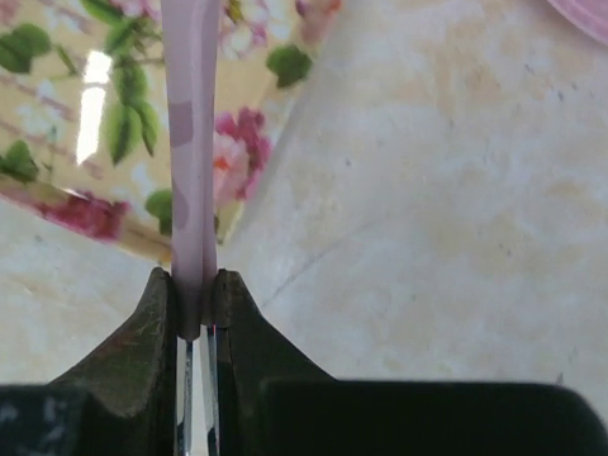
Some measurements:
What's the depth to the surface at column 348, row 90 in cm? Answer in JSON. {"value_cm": 24.5}
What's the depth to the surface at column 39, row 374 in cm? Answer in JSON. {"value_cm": 23.4}
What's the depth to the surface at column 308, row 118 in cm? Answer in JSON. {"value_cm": 24.3}
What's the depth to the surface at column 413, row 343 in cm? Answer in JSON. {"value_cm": 27.8}
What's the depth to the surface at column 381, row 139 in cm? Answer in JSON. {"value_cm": 25.4}
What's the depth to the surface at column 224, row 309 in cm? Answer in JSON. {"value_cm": 11.0}
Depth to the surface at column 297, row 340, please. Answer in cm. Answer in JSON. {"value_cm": 26.3}
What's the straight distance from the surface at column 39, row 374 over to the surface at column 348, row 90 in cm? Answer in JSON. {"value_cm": 18.8}
